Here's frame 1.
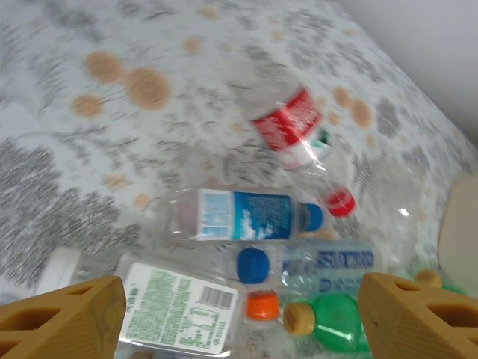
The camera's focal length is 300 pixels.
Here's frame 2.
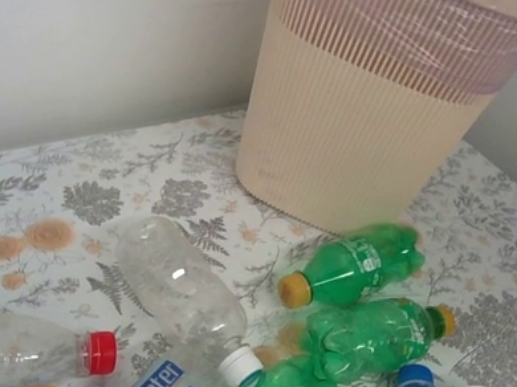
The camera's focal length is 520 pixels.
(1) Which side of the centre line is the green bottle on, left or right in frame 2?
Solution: right
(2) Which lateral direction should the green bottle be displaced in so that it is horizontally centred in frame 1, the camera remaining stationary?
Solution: left
